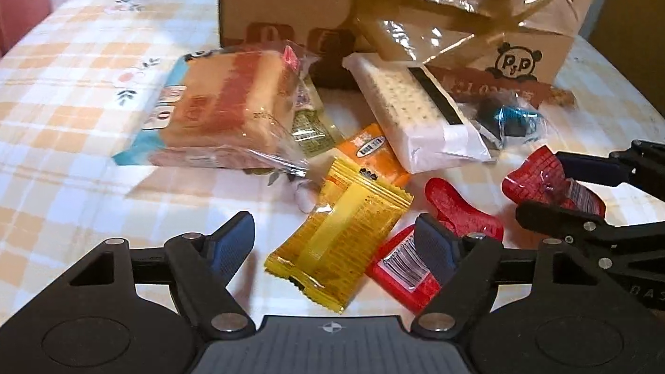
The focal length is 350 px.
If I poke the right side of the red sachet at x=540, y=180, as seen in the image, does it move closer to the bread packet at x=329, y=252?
yes

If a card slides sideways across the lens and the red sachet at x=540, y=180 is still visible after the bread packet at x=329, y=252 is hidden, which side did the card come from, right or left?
left

